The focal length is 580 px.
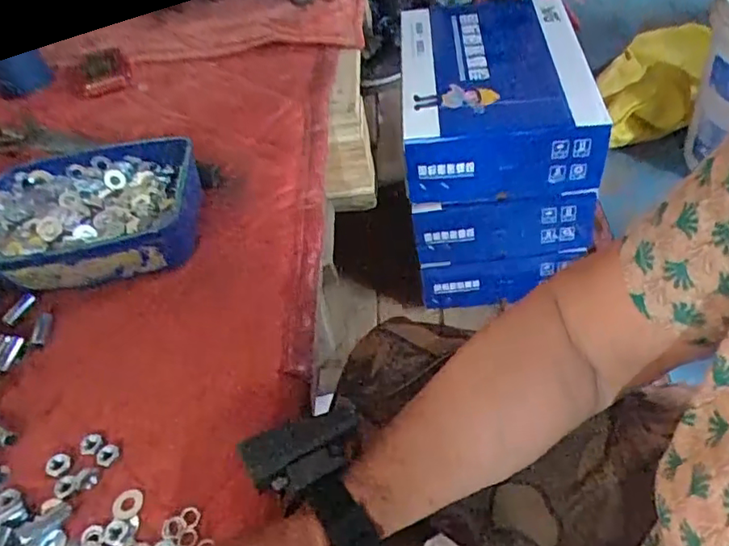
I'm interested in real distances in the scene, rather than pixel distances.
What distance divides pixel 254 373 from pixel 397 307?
592 mm

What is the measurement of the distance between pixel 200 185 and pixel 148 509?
1.028 feet

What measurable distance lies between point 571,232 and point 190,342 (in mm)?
642

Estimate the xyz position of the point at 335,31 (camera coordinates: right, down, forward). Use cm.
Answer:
(-4.1, -34.9, 84.7)

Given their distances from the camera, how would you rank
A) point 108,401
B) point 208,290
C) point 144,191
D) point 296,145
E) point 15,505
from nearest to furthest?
point 15,505 → point 108,401 → point 208,290 → point 144,191 → point 296,145

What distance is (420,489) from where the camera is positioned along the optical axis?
0.347 m

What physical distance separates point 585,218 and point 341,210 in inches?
15.36

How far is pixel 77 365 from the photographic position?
1.722ft

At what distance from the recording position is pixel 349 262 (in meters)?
0.971

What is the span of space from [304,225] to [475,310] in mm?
581

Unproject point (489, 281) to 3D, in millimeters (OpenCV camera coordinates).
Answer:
(222, 14, 1017)

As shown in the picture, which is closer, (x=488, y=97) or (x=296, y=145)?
(x=296, y=145)

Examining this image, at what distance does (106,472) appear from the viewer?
45.6cm

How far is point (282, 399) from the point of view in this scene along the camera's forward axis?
48.8 centimetres

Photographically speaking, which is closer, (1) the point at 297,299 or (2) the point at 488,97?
(1) the point at 297,299

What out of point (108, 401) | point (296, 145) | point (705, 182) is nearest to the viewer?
point (705, 182)

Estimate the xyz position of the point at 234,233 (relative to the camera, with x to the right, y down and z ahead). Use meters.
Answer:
(-0.126, -0.039, 0.582)

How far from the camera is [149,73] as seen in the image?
0.847 metres

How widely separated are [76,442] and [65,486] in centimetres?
3.6

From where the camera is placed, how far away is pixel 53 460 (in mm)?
460

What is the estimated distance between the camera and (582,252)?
969 millimetres

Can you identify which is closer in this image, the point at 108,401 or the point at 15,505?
the point at 15,505

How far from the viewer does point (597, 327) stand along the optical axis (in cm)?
38.0
